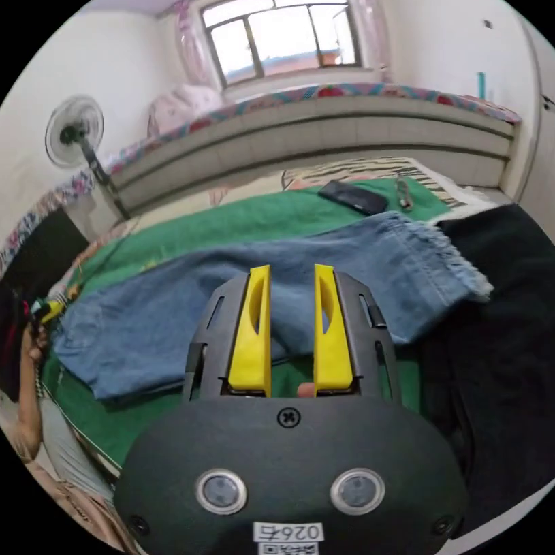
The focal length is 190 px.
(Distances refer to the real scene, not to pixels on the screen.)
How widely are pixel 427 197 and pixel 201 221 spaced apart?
70.8 centimetres

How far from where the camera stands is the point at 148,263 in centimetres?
55.7

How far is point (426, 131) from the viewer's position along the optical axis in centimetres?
81.6

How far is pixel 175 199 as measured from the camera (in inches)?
53.99

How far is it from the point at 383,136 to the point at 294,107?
0.602 m

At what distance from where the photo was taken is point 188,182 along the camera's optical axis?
128.3cm

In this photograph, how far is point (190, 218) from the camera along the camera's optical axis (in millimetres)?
629

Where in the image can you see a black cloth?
(517, 350)

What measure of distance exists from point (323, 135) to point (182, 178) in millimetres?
1051

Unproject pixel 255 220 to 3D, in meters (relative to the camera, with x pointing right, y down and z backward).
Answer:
(-0.062, -0.153, -0.509)

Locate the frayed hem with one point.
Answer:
[453,261]

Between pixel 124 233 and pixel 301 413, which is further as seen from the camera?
pixel 124 233

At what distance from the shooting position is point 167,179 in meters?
1.250

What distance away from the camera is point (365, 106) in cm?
80.7

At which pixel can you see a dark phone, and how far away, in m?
(353, 197), 0.471 m

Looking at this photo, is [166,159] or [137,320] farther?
[166,159]

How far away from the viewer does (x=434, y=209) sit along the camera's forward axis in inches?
15.48

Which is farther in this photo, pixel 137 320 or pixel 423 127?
pixel 423 127

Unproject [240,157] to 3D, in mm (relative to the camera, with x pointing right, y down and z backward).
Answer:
(-267, -807, -1147)

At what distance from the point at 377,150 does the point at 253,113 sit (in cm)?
83.9
